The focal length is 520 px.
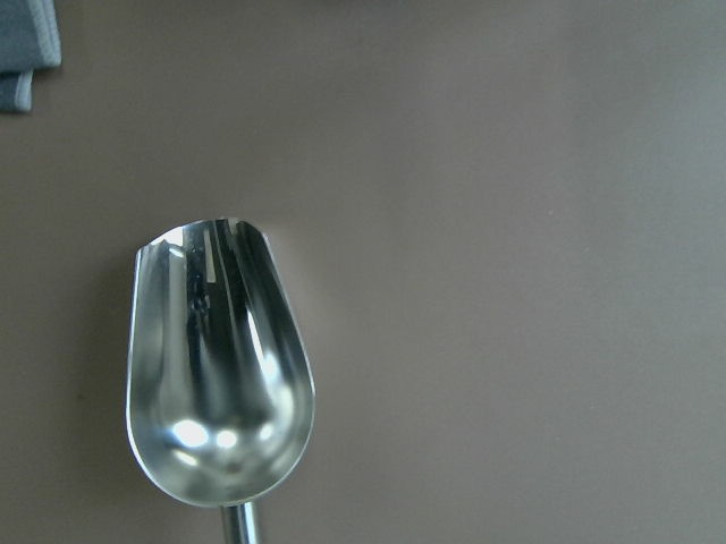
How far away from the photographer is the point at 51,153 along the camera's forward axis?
282 millimetres

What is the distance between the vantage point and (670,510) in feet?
1.053

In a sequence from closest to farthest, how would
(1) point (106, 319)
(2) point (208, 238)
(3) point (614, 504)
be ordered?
1. (2) point (208, 238)
2. (1) point (106, 319)
3. (3) point (614, 504)

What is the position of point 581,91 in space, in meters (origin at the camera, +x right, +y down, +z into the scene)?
(0.120, -0.100, 0.291)

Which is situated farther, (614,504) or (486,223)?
(614,504)

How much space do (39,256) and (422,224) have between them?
212mm

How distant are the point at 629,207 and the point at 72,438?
34.4 cm

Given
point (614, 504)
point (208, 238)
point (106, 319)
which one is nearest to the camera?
point (208, 238)

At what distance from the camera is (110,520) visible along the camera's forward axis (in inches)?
12.03

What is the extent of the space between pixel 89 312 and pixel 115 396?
5.0cm

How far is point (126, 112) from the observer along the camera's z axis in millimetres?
281

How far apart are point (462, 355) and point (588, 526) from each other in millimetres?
134

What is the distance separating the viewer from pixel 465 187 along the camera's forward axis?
294 millimetres

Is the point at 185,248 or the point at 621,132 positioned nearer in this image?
the point at 185,248

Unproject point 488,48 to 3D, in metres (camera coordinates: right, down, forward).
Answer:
(0.068, -0.121, 0.286)

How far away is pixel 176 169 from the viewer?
28.6 centimetres

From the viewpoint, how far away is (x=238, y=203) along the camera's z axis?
289mm

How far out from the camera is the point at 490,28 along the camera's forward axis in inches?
11.22

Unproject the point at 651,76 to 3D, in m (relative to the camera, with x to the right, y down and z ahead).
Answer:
(0.160, -0.108, 0.292)

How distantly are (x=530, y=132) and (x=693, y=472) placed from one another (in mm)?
229

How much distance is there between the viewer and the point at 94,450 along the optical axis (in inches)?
11.84

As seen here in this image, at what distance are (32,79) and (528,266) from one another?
288 mm

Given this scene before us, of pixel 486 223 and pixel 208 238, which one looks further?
pixel 486 223
